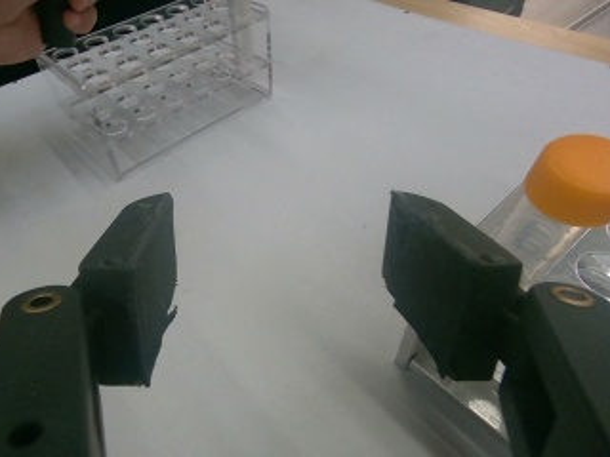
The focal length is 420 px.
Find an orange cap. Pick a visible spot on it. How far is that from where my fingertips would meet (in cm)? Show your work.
Where the fingertips would meet: at (284, 252), depth ≈ 11.2 cm
Orange cap: at (586, 176), depth ≈ 9.2 cm
Ahead = object depth - fingertip depth = 9.2 - 11.2 = -2.0 cm
Right of the fingertips ≈ 6.7 cm
Down from the fingertips ≈ -1.8 cm
Distance = sqrt(ahead^2 + right^2 + down^2) = sqrt((-2.0)^2 + 6.7^2 + (-1.8)^2) = 7.2 cm
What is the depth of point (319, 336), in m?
0.21
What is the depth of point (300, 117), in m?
0.34
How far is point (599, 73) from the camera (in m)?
0.34
